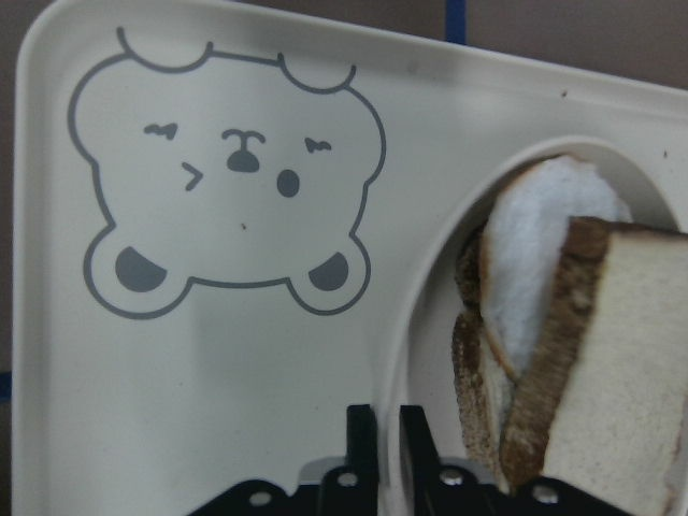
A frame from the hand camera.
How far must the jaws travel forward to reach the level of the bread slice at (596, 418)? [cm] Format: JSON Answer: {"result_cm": 1.4}
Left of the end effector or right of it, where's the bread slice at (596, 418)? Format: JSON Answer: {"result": "right"}
